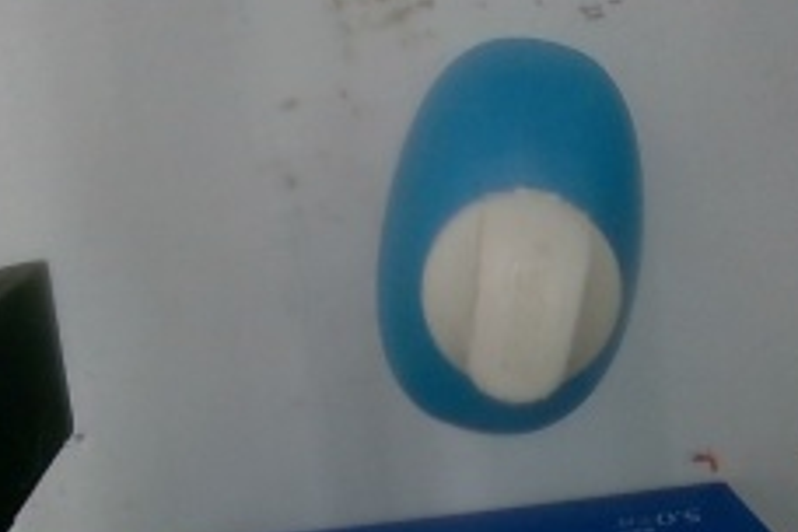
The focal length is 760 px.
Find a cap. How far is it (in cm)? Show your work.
Pixel: (519, 295)
Edge pixels: (443, 356), (597, 224)
Span in pixels = √((597 - 443)² + (356 - 224)²) = 203 px
Real span ≈ 3.4 cm
Distance = focal length × real span / span in pixels = 760 × 3.4 / 203 = 12.7 cm
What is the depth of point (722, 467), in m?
0.312
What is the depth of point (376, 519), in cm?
32.9
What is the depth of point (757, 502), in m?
0.312
